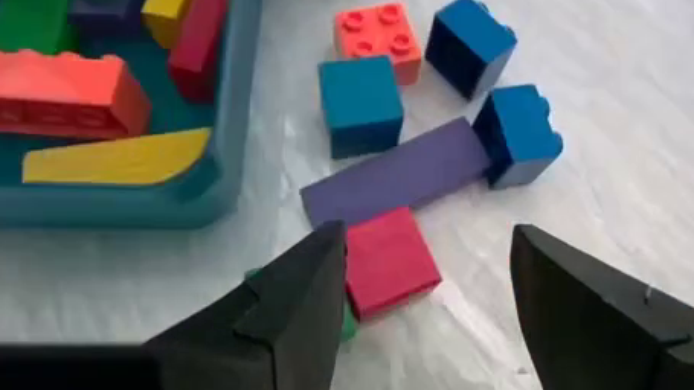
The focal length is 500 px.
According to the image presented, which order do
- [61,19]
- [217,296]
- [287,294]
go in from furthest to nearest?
1. [61,19]
2. [217,296]
3. [287,294]

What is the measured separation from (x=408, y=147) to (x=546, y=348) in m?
0.121

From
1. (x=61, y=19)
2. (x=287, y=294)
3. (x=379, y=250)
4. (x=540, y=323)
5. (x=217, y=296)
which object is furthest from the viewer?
(x=61, y=19)

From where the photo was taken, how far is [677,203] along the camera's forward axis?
0.211 metres

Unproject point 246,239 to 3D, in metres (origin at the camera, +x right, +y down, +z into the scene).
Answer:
(-0.040, 0.018, 0.205)

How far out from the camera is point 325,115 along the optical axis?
0.634 feet

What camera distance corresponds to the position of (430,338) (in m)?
0.192

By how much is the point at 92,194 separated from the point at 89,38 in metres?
0.117

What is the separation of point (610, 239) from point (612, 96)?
7.3 cm

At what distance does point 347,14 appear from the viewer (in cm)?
21.6

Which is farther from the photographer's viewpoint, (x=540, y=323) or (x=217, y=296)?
(x=217, y=296)

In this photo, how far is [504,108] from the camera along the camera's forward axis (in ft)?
0.627

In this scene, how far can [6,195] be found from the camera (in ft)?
0.500

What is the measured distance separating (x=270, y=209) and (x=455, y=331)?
0.089m

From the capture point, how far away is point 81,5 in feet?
0.731

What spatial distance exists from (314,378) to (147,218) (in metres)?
0.128

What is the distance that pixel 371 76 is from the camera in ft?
0.647

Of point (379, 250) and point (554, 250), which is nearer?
point (554, 250)

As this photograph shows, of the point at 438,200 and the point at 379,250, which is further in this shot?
the point at 438,200

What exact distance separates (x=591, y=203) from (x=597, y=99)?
5.5cm

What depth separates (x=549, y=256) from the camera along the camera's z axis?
0.289 ft

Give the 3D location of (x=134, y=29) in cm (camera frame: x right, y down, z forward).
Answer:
(-9.6, -7.6, 23.0)

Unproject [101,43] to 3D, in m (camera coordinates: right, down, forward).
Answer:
(-0.113, -0.070, 0.234)
